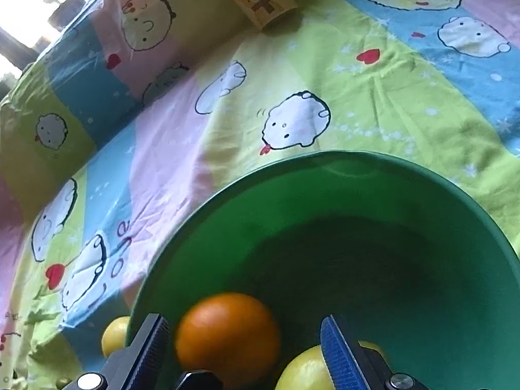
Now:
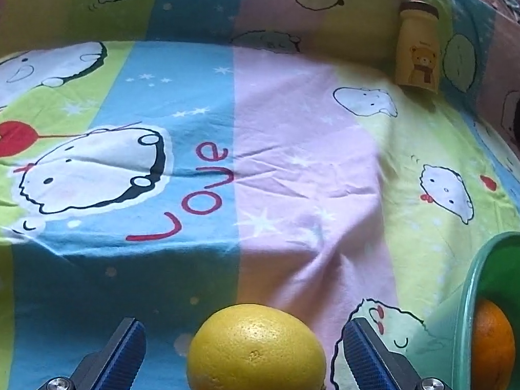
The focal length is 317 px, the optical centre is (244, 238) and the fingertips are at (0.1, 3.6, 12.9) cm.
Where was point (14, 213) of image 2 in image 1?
[60, 316]
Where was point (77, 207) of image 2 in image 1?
[76, 300]
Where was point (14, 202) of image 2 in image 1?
[60, 310]
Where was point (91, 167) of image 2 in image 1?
[80, 275]
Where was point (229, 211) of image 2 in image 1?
[125, 266]
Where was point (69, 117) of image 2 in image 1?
[73, 245]
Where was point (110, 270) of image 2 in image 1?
[91, 324]
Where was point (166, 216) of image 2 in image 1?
[103, 285]
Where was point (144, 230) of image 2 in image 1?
[93, 300]
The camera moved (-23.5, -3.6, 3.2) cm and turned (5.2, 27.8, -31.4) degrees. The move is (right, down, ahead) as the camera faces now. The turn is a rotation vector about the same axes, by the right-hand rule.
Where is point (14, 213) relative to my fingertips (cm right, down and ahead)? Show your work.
Match in image 1: (60, 316)
Lens distortion: too large to triangulate
Depth ~ 14.7 cm
Right of the camera ~ -13.3 cm
Down from the camera ~ -1.4 cm
From the fingertips = (right, down, depth) - fingertips = (-13.3, -1.4, 14.7) - (0.1, 3.6, 12.9) = (-13.4, -5.0, 1.8) cm
Is that point where the fingertips would close? no
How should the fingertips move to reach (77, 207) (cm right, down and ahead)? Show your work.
Match in image 1: (76, 300)
Lens distortion: too large to triangulate
Depth ~ 15.9 cm
Right of the camera ~ -9.4 cm
Down from the camera ~ -1.7 cm
From the fingertips = (right, down, depth) - fingertips = (-9.4, -1.7, 15.9) - (0.1, 3.6, 12.9) = (-9.5, -5.3, 3.0) cm
Is that point where the fingertips would close? no
